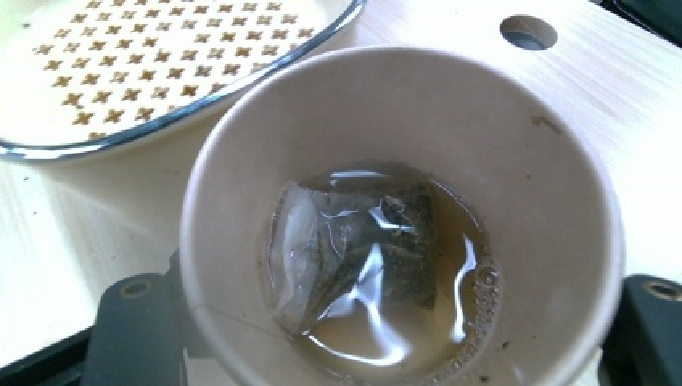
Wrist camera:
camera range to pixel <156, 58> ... 145 millimetres
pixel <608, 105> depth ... 269 millimetres
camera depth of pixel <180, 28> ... 153 millimetres
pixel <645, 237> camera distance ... 219 millimetres
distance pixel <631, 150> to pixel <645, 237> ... 68 millimetres
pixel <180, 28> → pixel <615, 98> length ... 311 millimetres
